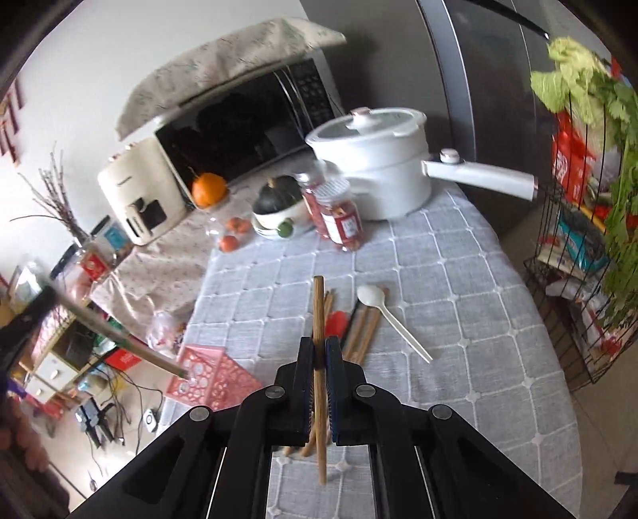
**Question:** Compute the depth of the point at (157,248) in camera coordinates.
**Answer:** I'd say 61.9 centimetres.

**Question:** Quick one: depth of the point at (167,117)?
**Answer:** I'd say 39.9 centimetres.

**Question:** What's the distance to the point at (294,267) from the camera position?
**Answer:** 44.9 centimetres.

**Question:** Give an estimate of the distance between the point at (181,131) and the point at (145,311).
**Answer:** Roughly 59.3 centimetres in a straight line.

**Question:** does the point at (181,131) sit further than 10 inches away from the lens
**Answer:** Yes

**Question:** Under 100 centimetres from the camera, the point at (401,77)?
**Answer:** Yes

